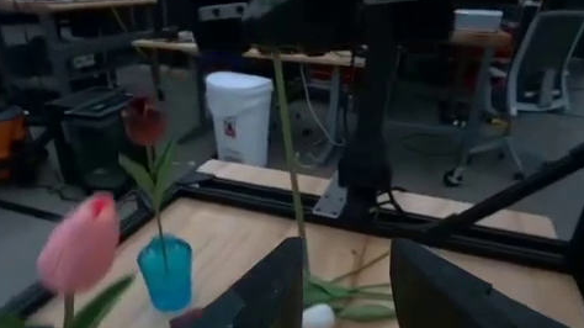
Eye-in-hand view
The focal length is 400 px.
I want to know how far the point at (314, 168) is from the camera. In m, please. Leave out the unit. 2.81
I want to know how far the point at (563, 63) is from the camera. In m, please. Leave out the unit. 2.65
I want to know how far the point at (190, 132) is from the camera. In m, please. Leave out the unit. 3.30
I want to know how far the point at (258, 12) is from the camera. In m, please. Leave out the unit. 0.24
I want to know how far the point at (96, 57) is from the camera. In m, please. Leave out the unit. 3.59
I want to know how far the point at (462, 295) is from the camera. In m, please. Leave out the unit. 0.07
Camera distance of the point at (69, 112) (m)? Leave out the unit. 2.35
